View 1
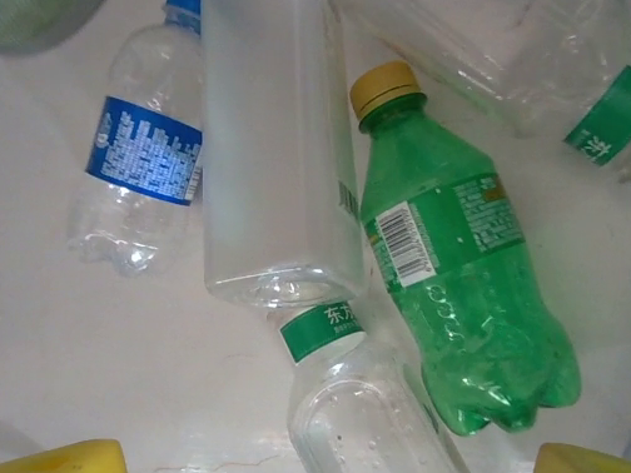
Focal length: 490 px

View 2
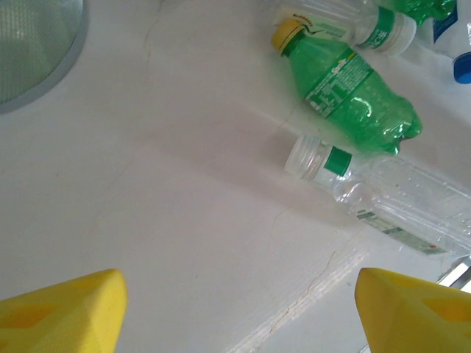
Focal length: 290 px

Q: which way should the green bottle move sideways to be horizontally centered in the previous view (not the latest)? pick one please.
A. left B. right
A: A
